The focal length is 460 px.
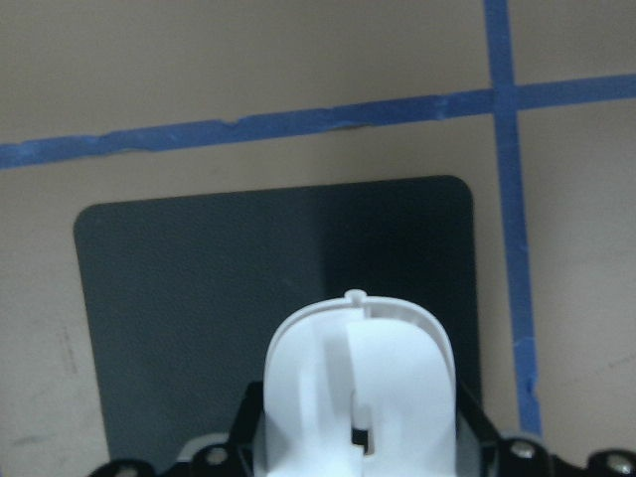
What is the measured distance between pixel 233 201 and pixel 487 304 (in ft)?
0.383

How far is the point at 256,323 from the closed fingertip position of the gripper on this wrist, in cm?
5.5

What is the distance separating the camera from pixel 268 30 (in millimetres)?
183

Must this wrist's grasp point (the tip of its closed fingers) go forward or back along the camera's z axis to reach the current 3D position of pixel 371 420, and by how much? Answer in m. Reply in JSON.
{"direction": "back", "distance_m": 0.024}

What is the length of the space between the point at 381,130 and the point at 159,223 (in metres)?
0.098

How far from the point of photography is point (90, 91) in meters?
0.183

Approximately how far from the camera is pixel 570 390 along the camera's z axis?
8.06 inches

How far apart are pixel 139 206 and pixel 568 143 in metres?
0.180

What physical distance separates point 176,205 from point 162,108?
3.9 centimetres

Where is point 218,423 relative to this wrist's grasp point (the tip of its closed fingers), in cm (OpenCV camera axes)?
(-5.6, 2.1, 3.7)

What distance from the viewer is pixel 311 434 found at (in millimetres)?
138

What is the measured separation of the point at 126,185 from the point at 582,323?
20.3 cm

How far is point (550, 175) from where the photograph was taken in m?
0.194

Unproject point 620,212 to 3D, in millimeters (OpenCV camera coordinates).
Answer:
(129, -12, 197)

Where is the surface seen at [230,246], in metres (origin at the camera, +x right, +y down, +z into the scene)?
(-0.037, 0.003, 0.191)

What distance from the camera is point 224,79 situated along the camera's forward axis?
0.606 ft

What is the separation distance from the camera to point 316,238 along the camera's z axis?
191mm

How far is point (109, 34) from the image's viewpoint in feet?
0.594

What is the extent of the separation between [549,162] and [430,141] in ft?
0.167

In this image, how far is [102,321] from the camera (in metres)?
0.193

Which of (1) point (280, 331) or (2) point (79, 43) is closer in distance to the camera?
(1) point (280, 331)

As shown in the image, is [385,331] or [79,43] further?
[79,43]

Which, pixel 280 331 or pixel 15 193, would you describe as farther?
pixel 15 193

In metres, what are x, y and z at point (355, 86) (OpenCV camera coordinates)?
(0.015, -0.062, 0.187)

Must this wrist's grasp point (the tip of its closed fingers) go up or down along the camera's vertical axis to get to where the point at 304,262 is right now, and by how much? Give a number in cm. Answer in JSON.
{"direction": "up", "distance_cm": 4.8}
